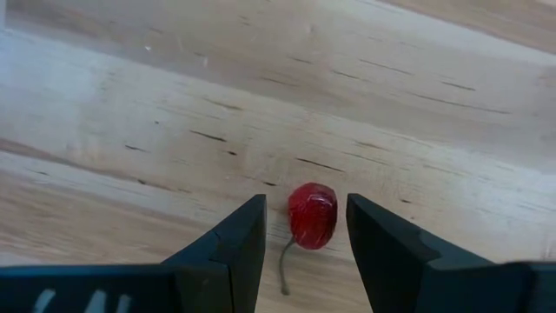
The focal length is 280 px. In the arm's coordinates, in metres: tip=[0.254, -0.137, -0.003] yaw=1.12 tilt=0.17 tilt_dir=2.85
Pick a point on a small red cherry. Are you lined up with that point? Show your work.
Small red cherry: at (314, 216)
Spot straight below the gripper: (310, 206)
Error right in the picture ≈ 0.001 m
Error up in the picture ≈ -0.002 m
Picture right, in the arm's axes = (cos(yaw), sin(yaw)) = (cos(1.12), sin(1.12)) = (0.436, 0.900)
Picture up, in the arm's axes = (-sin(yaw), cos(yaw)) = (-0.900, 0.436)
Move = error right · picture right + error up · picture up = 0.001 · (0.436, 0.900) + (-0.002) · (-0.900, 0.436) = (0.002, 0.000) m
Goal = tip + move = (0.254, -0.137) + (0.002, 0.000) = (0.256, -0.137) m
Length of the move = √(0.002² + 0.000²) = 0.002 m
Lined up (within 0.02 m)? 0.002 < 0.02, so yes
